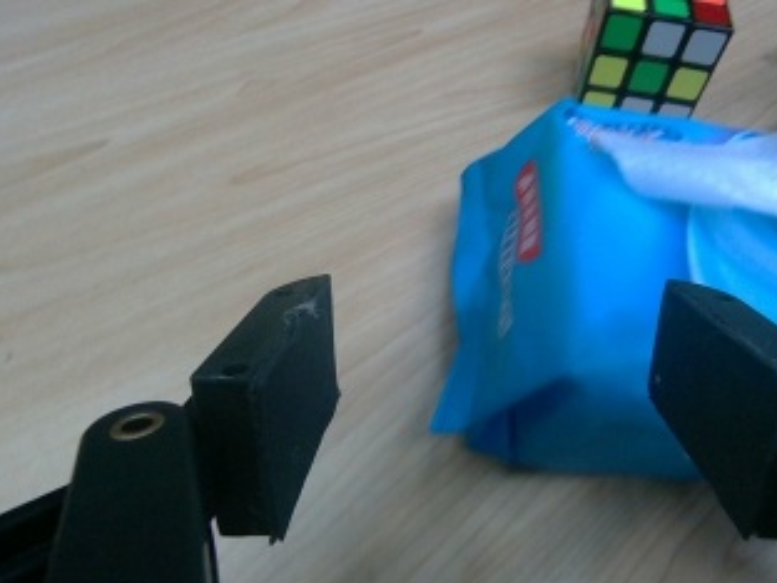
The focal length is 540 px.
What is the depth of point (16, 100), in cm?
25.1
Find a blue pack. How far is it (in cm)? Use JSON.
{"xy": [571, 247], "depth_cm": 14.7}
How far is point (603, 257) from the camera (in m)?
0.14
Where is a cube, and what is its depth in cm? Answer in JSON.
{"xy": [656, 41], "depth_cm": 23.5}
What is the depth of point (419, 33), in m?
0.31
